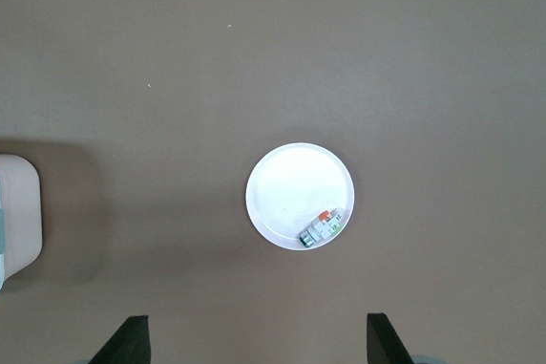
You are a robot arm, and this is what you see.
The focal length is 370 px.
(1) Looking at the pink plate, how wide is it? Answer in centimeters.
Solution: 18.5
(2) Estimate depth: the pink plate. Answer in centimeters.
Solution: 63.8
